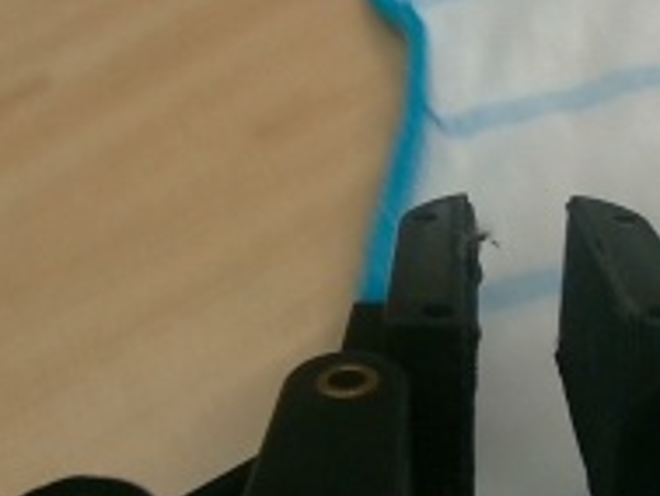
Quick one: depth of point [340, 54]?

About 0.193 m from the camera.

Does point [211, 288] sit beyond the 0.09 m mark from the camera? Yes or no?

Yes

Find the depth of point [116, 200].

0.184 m or so.

Quick one: depth of point [218, 441]?

About 0.149 m.

How much distance lies between point [211, 288] and point [89, 274], point to point?

About 0.029 m apart.

